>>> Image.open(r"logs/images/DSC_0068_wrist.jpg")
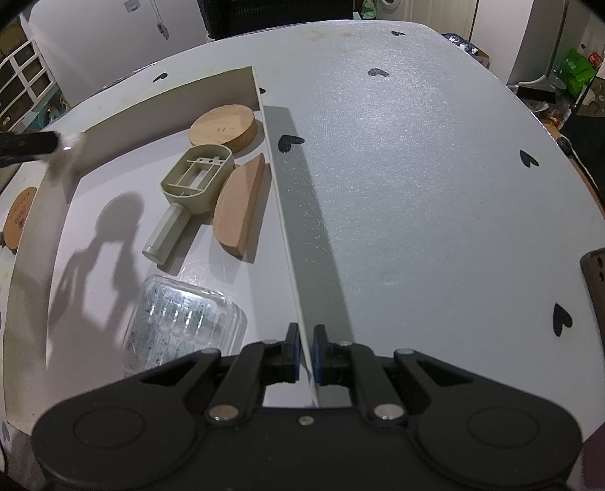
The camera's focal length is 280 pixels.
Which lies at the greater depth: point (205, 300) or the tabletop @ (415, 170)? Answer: the tabletop @ (415, 170)
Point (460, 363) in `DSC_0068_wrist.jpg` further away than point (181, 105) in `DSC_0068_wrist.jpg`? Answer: no
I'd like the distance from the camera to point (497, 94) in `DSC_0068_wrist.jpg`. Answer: roughly 27.4 centimetres
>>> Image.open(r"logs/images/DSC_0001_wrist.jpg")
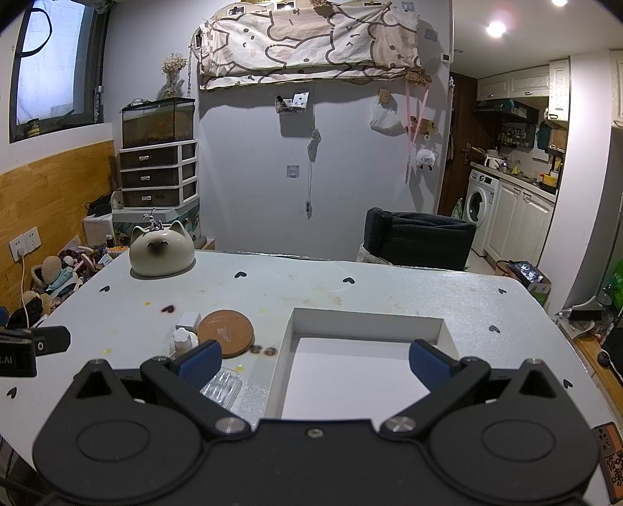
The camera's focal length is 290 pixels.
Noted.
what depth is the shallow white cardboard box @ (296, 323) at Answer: roughly 49.7 centimetres
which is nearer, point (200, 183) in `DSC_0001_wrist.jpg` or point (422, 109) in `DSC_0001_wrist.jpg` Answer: point (422, 109) in `DSC_0001_wrist.jpg`
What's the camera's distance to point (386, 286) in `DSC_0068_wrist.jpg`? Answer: roughly 17.9 centimetres
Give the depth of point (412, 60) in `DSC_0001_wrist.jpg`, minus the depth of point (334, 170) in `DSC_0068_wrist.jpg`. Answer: 67.3 centimetres
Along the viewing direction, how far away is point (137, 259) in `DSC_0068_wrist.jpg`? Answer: roughly 20.1 centimetres
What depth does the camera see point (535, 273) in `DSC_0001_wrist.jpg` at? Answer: roughly 156.7 centimetres
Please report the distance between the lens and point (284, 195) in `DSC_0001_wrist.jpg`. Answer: roughly 130.4 centimetres
